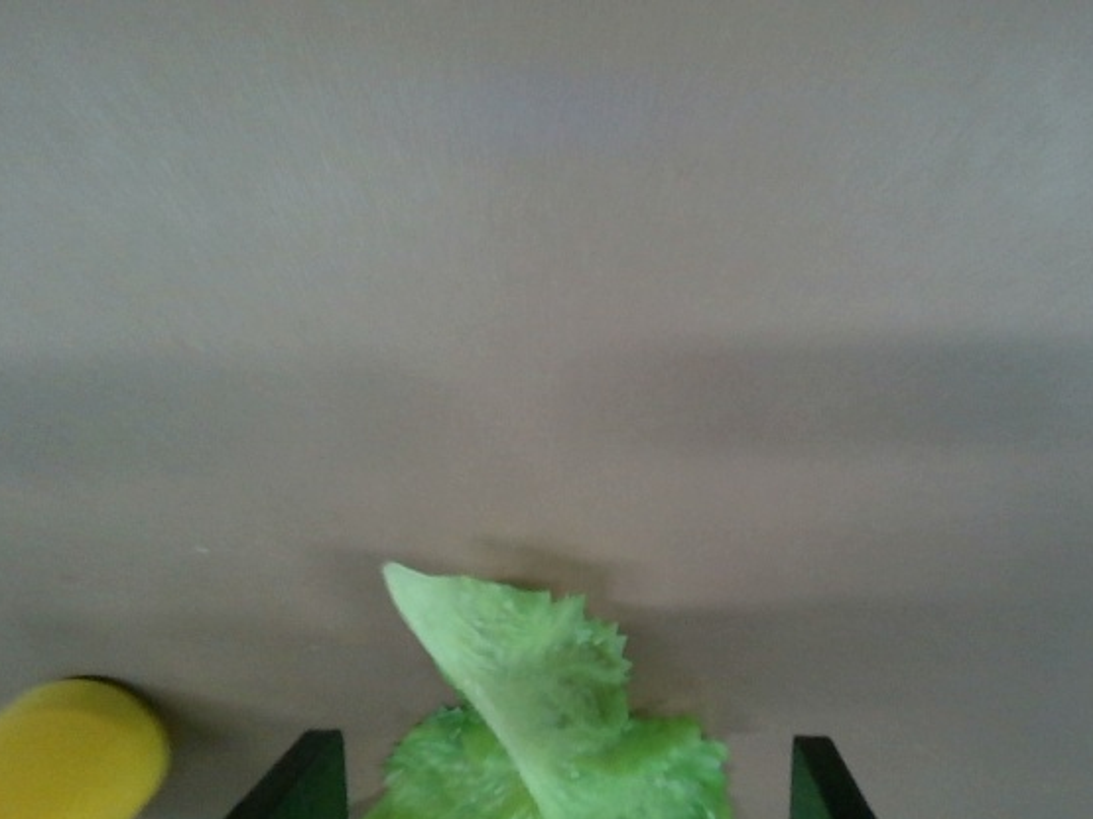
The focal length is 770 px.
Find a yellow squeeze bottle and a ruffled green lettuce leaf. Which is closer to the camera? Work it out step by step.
Yellow squeeze bottle: pixel (65, 778), depth ≈ 19.8 cm
Ruffled green lettuce leaf: pixel (552, 808), depth ≈ 22.3 cm
Comparison: 19.8 < 22.3
Closer to the camera: yellow squeeze bottle
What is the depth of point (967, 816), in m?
0.262
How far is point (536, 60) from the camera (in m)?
0.196
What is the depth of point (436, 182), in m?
0.203
